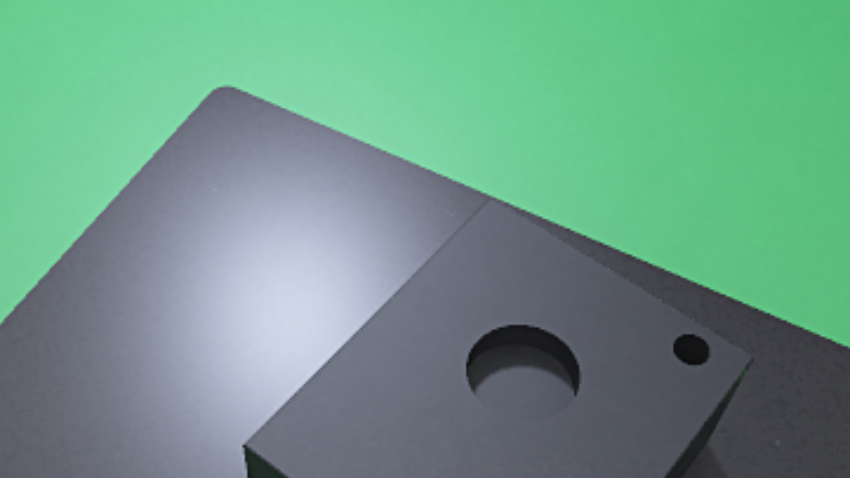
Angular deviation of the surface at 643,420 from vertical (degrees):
90
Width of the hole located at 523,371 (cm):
3.7
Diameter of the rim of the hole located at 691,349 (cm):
1.2
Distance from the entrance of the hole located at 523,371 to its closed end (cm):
1.2
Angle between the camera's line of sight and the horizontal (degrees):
51
